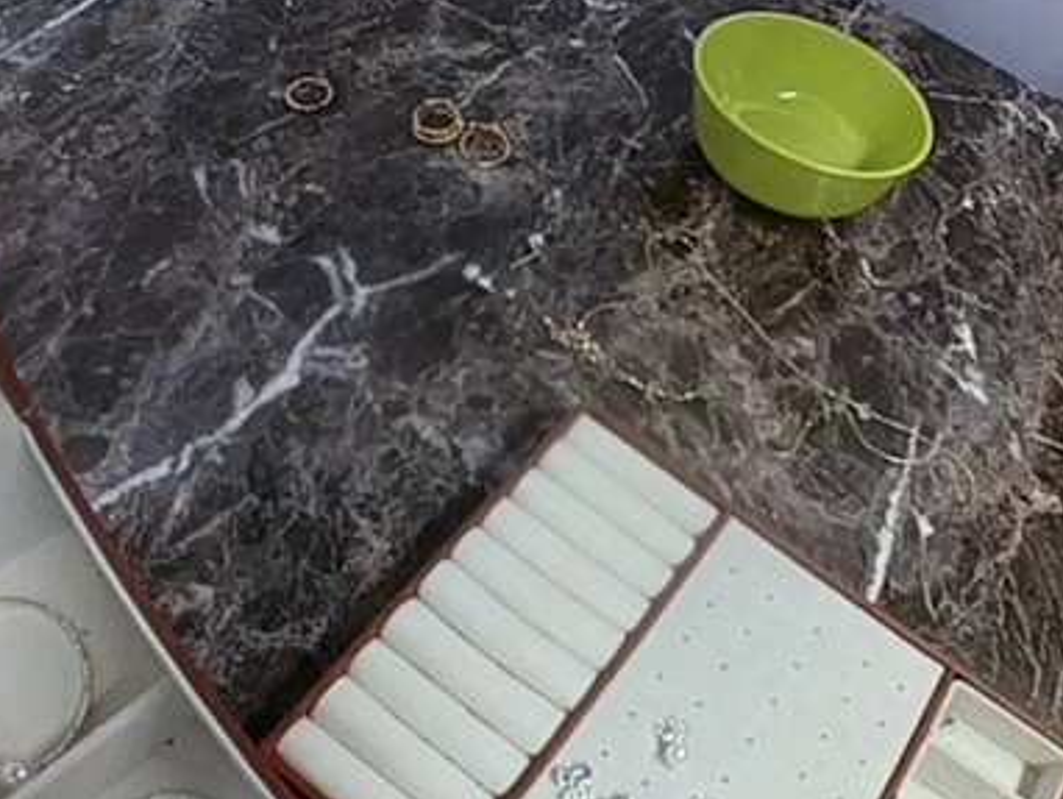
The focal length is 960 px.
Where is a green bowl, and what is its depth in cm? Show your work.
Location: (811, 123)
Opposite edges: (698, 65), (909, 171)
Size in the image = √((909 - 698)² + (171 - 65)²) = 236 px
Real size ≈ 10.6 cm
Depth = focal length × real size / size in the image = 960 × 10.6 / 236 = 43.1 cm
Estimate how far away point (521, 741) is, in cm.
24.9
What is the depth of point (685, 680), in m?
0.269
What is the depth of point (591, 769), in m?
0.247
